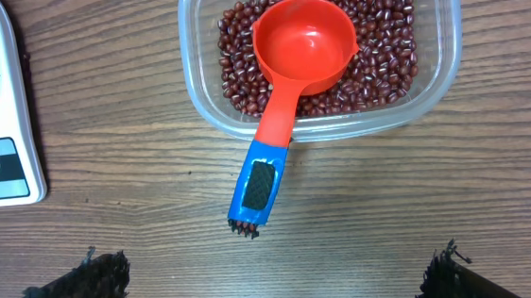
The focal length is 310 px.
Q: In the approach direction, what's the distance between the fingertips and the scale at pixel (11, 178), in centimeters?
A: 16.9
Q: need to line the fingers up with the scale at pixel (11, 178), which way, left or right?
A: left
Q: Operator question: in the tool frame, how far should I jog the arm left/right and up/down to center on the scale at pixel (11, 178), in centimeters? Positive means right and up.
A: (-24.3, -5.9)
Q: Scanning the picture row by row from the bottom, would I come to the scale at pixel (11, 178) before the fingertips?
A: no
